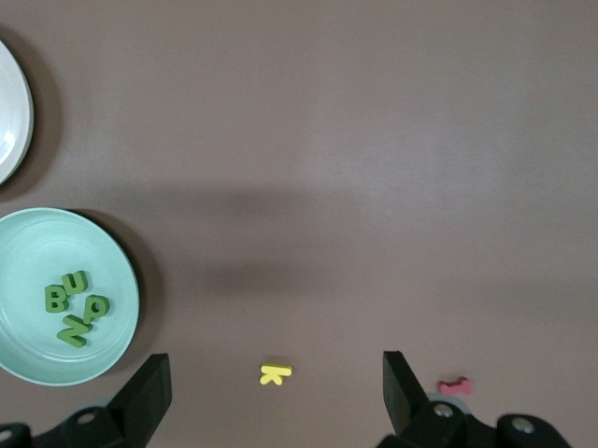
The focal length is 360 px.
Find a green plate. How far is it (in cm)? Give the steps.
Position in the image: (47, 243)
Edge pixels: (69, 212), (69, 385)
Apparent span = 385 - 212 = 173 px
Actual span ≈ 19.3 cm
Depth = focal length · actual span / apparent span = 360 · 19.3 / 173 = 40.2 cm
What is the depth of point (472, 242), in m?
0.378
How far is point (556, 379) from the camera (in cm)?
39.0
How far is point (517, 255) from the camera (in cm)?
37.7
